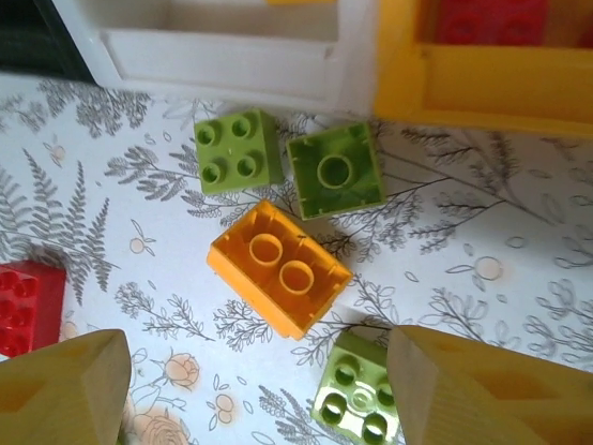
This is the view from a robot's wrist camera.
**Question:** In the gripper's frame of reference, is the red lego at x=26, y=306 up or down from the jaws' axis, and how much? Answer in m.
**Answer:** Down: 0.077 m.

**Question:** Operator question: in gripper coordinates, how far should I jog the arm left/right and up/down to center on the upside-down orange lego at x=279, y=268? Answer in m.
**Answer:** Right: 0.010 m / down: 0.026 m.

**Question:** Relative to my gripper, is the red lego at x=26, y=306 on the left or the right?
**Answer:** Left.

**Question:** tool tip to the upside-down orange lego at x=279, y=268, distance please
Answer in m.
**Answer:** 0.071 m.

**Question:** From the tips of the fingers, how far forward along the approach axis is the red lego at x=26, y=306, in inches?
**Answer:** 4.0 in.

